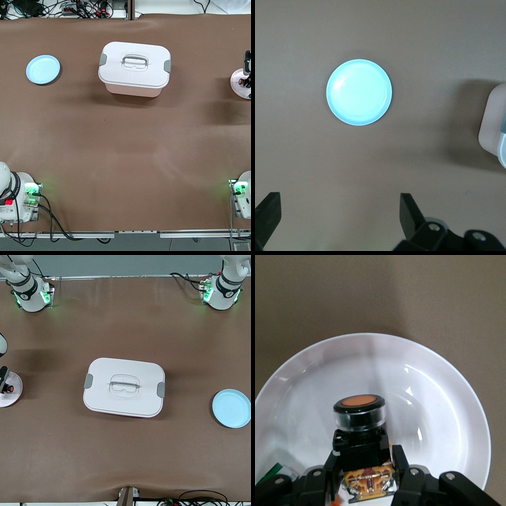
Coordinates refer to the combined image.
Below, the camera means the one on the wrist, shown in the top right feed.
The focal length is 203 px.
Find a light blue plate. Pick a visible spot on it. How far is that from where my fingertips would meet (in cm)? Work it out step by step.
Where the fingertips would meet: at (340, 204), depth ≈ 16.4 cm
Light blue plate: at (359, 92), depth ≈ 58.5 cm
Ahead = object depth - fingertip depth = 58.5 - 16.4 = 42.1 cm
Right of the fingertips ≈ 2.9 cm
Down from the fingertips ≈ -16.3 cm
Total distance = √(ahead² + right² + down²) = √(42.1² + 2.9² + (-16.3)²) = 45.2 cm
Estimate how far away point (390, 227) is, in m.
0.651
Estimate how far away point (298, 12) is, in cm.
56.8
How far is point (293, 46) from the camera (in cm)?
58.2
